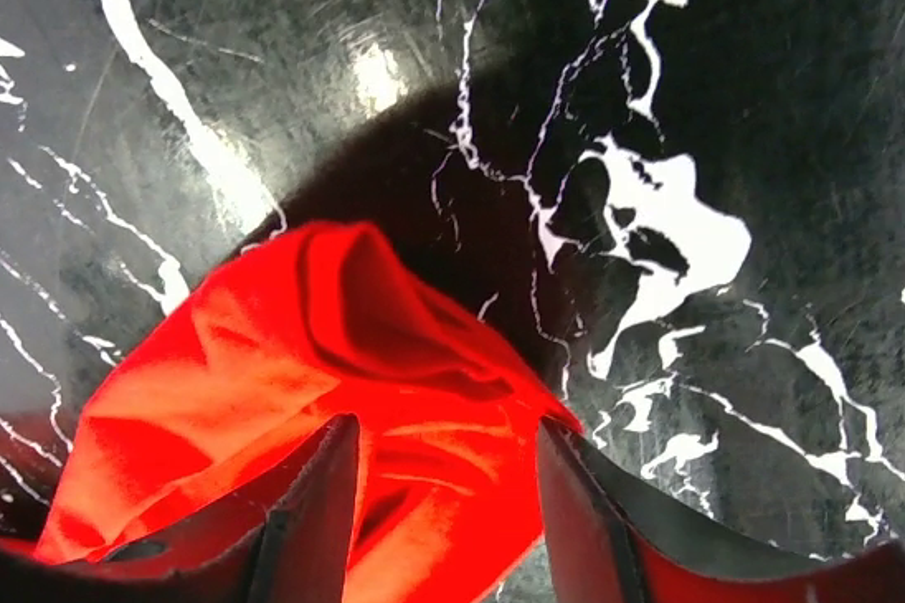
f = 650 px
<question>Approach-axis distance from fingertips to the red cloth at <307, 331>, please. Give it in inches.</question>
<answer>Around 0.7 in.</answer>
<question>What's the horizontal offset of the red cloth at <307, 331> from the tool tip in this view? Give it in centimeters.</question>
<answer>Left: 3.1 cm.</answer>
